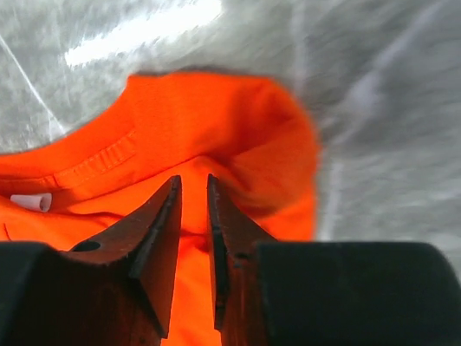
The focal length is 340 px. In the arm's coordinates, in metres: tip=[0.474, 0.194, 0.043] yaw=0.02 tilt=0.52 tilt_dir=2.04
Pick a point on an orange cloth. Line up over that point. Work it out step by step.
Orange cloth: at (191, 125)
Spot straight below the gripper: (202, 169)
Error right in the picture ≈ -0.006 m
Error up in the picture ≈ 0.021 m
Picture right, in the arm's axes = (cos(yaw), sin(yaw)) = (cos(0.02), sin(0.02)) = (1.000, 0.020)
Picture up, in the arm's axes = (-sin(yaw), cos(yaw)) = (-0.020, 1.000)
Move = error right × picture right + error up × picture up = -0.006 × (1.000, 0.020) + 0.021 × (-0.020, 1.000) = (-0.006, 0.021) m
Target = tip + move = (0.474, 0.194) + (-0.006, 0.021) = (0.468, 0.215) m
Distance to move = √((-0.006)² + 0.021²) = 0.022 m
Already lined up (within 0.02 m)? 0.022 ≥ 0.02, so no
